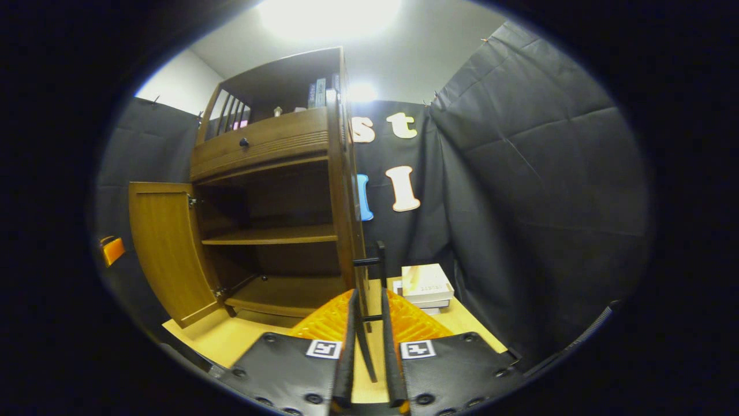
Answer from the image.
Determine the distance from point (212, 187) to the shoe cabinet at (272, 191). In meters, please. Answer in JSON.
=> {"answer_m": 0.28}
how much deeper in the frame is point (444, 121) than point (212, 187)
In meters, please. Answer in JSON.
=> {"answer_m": 0.48}
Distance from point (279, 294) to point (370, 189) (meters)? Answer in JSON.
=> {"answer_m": 0.80}
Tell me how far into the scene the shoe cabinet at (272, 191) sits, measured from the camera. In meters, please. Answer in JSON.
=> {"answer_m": 0.72}
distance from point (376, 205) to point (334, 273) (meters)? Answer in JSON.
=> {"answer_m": 0.51}
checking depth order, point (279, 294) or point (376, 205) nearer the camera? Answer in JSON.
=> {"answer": "point (279, 294)"}
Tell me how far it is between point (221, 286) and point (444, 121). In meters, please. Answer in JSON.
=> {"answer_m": 1.49}
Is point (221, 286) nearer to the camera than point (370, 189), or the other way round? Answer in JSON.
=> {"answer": "point (221, 286)"}
